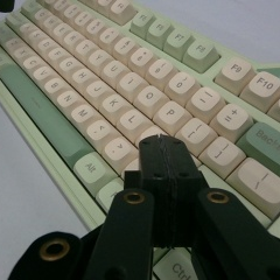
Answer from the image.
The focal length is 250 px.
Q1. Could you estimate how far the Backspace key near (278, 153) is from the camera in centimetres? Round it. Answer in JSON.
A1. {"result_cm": 12}

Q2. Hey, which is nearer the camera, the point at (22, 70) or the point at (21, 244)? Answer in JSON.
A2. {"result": "point at (21, 244)"}

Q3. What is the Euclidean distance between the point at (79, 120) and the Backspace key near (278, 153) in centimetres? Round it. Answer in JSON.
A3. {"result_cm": 11}

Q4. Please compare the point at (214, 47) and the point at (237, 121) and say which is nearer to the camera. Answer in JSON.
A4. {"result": "point at (237, 121)"}

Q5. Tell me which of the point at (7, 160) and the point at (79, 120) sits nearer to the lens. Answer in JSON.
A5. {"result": "point at (79, 120)"}

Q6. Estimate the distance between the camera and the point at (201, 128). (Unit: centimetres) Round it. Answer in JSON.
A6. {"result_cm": 14}

